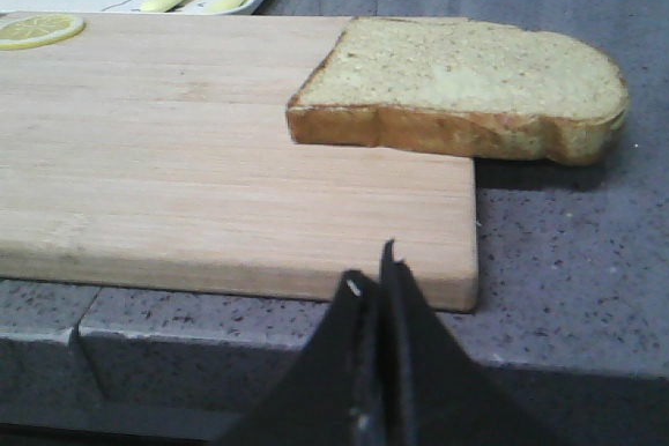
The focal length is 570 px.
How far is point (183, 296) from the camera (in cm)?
19.6
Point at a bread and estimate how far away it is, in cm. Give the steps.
Position in the image: (462, 86)
Edges: (311, 76), (627, 101)
Apparent size = sqrt((627 - 311)^2 + (101 - 76)^2) = 317 px
Physical size: about 13.9 cm
Distance from the camera = focal length * physical size / apparent size = 570 * 13.9 / 317 = 25.0 cm
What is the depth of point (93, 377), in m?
0.194
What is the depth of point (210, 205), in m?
0.214
